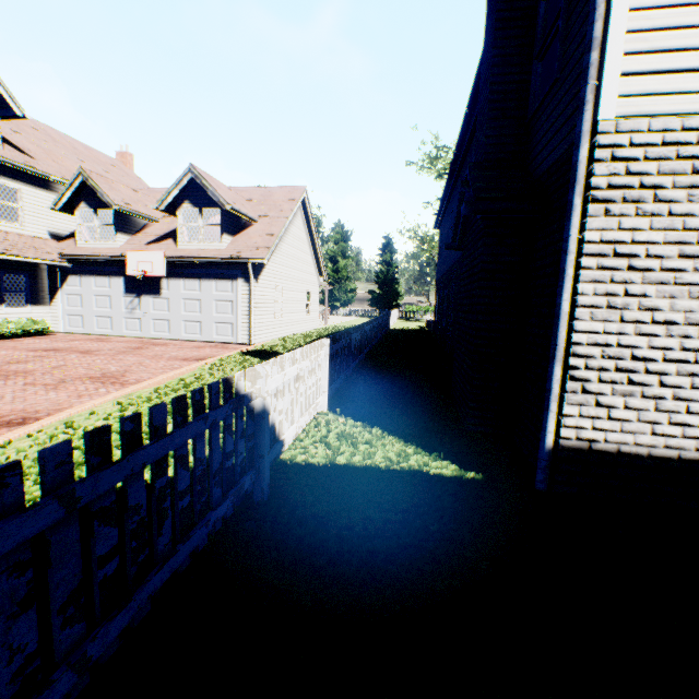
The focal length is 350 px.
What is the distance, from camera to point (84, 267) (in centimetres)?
1552

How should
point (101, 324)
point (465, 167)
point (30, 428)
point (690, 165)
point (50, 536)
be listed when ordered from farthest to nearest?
point (101, 324), point (465, 167), point (30, 428), point (690, 165), point (50, 536)

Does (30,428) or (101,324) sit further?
(101,324)

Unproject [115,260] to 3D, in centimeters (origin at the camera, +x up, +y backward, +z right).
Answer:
(377, -1480, -992)

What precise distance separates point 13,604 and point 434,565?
2514 mm

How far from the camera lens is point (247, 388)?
3.26 meters

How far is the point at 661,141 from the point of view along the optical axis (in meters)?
3.01

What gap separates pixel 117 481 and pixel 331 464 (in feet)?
9.45

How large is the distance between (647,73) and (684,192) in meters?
1.06

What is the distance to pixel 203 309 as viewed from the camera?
48.7 ft

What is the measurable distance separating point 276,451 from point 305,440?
1131 mm

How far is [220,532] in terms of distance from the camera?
3039 millimetres

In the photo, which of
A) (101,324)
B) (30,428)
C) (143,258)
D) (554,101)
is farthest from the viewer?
(101,324)

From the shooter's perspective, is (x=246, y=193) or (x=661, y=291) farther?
(x=246, y=193)

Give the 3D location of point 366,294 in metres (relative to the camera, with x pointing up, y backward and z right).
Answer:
(11.41, -72.31, 3.50)

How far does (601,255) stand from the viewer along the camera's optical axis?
10.5 ft

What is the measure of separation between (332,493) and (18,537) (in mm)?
2744

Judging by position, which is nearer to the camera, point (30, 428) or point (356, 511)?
point (356, 511)

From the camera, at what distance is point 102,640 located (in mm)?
1717

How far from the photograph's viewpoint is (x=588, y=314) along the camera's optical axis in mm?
3273

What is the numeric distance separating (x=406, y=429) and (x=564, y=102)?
14.7 ft

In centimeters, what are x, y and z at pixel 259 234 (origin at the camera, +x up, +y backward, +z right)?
(501, -1520, -392)

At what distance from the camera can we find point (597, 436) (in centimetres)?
339
